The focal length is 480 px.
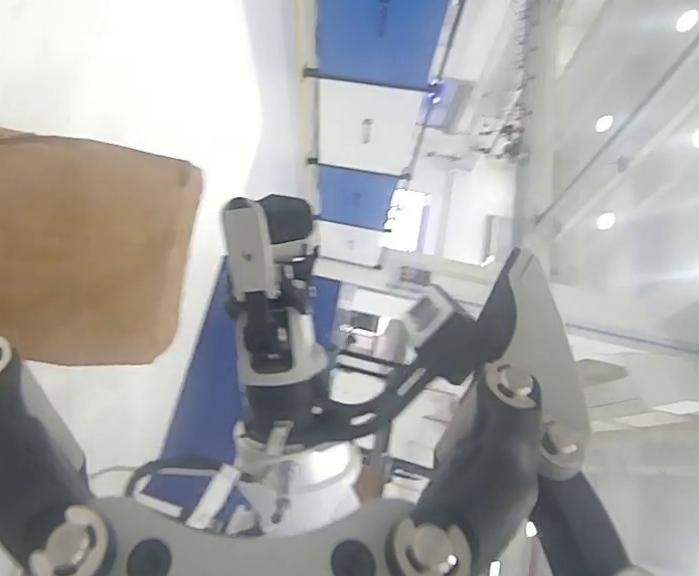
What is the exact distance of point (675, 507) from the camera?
578.7 cm

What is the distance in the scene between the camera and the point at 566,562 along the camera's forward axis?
8.6cm

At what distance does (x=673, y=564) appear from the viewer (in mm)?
5571

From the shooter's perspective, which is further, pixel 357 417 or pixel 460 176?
pixel 460 176

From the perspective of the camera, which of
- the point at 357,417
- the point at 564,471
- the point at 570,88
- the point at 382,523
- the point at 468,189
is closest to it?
the point at 382,523

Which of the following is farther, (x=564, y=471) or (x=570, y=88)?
(x=570, y=88)

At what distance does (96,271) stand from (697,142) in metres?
6.263

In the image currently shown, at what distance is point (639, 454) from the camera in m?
6.492

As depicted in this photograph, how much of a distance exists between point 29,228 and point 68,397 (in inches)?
11.67

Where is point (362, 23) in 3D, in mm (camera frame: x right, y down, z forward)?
(119, -1960, 3456)

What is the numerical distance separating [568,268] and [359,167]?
376.7 centimetres

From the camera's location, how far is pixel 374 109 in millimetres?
4282

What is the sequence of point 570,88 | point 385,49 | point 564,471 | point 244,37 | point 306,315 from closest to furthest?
point 564,471, point 306,315, point 244,37, point 385,49, point 570,88

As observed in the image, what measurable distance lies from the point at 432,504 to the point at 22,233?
132 millimetres

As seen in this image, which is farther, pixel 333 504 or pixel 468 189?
pixel 468 189

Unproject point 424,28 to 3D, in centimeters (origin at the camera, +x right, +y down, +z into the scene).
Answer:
(56.1, -187.1, 343.4)

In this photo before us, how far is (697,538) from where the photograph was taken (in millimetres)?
5420

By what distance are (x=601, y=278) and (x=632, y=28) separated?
9.995 feet

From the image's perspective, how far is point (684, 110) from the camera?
4.912 metres

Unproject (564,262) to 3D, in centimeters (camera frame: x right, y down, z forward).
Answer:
(295.9, -37.0, 729.8)

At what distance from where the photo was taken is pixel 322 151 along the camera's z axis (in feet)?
16.277

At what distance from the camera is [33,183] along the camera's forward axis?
0.129 metres

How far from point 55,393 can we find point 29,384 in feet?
1.083
